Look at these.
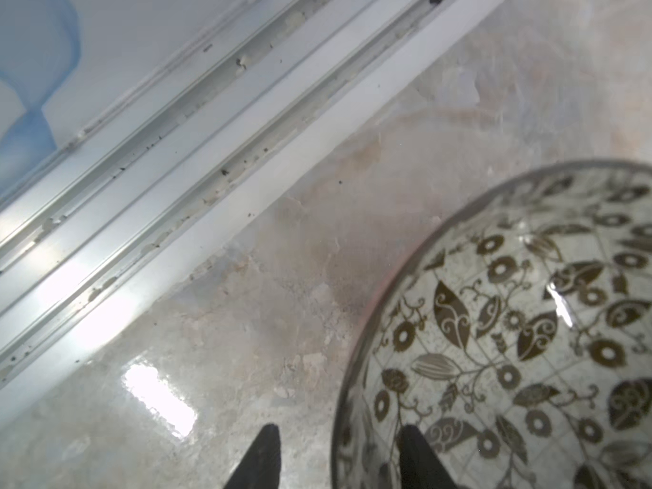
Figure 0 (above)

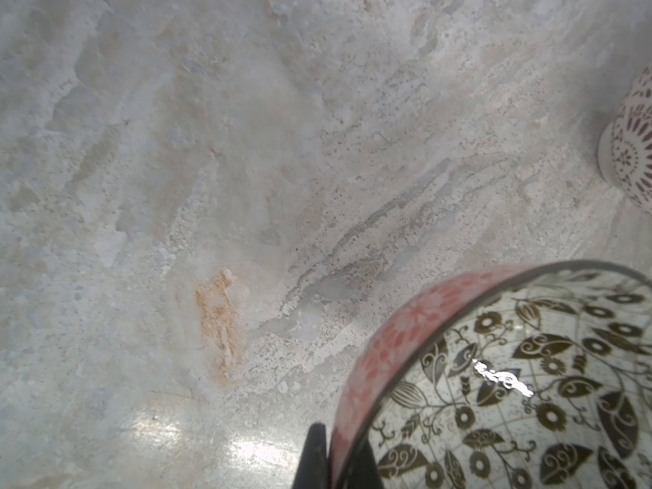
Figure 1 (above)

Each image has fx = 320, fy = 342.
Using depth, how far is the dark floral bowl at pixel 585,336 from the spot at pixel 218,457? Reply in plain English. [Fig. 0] I'd say 5.5 inches.
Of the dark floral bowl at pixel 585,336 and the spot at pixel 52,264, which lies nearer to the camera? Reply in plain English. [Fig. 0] I'd say the dark floral bowl at pixel 585,336.
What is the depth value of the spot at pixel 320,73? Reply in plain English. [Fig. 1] Somewhere near 7.1 inches.
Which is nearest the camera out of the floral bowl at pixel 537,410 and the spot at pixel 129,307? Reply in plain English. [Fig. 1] The floral bowl at pixel 537,410 is the nearer one.
